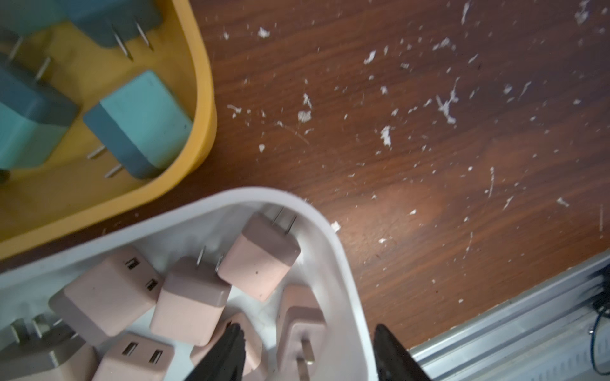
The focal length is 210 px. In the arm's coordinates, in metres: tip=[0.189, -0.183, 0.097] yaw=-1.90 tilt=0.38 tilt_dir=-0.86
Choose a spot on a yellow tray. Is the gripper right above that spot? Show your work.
Yellow tray: at (58, 197)
Spot straight below the gripper: (291, 276)
Gap right in the image ≈ -0.146 m
Gap up in the image ≈ 0.050 m
Image right, in the arm's axes = (cos(yaw), sin(yaw)) = (cos(-1.90), sin(-1.90)) = (-0.323, -0.946)
Image up, in the arm's axes = (-sin(yaw), cos(yaw)) = (0.946, -0.323)
Move = gap right × image right + gap up × image up = -0.146 × (-0.323, -0.946) + 0.050 × (0.946, -0.323) = (0.094, 0.122) m
New position = tip + move = (0.189, -0.183) + (0.094, 0.122) = (0.283, -0.061) m
Length of the move = √(0.094² + 0.122²) = 0.154 m
Lined up (within 0.02 m)? 0.154 ≥ 0.02, so no
